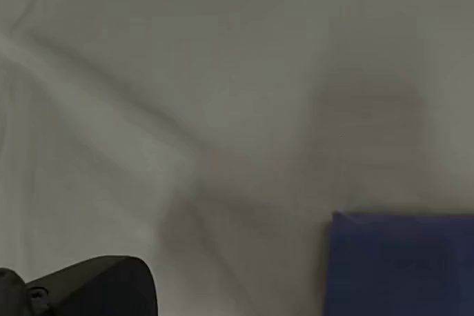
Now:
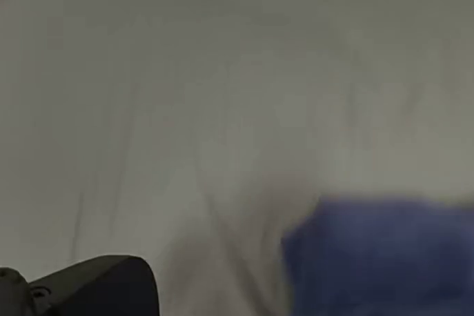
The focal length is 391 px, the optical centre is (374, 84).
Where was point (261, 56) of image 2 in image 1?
out of view
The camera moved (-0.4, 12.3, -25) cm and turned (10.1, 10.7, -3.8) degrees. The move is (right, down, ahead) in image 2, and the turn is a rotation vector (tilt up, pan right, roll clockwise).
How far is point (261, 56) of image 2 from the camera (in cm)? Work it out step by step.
Same point in image 1: out of view, so can't triangulate
Depth ≈ 32.7 cm
